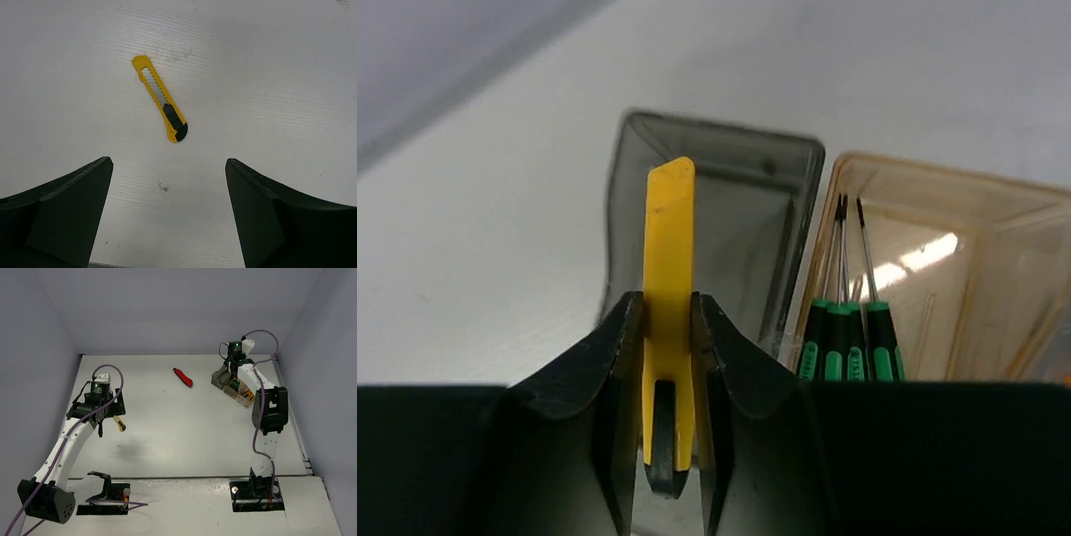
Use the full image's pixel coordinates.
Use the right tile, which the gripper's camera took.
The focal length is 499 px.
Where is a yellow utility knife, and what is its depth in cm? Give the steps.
Location: (671, 218)
Edge pixels: (666, 495), (669, 162)
Size in the image = √((669 − 666)² + (495 − 162)²) = 333 px
True size ≈ 8.7 cm
Depth = focal length × true size / size in the image = 499 × 8.7 / 333 = 13.0 cm
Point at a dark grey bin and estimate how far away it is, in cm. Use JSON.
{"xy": [765, 200], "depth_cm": 24.9}
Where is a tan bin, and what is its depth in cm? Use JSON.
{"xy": [987, 250], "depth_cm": 22.0}
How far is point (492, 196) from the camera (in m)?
0.29
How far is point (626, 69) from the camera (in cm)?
27.8
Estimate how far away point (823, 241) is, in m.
0.24
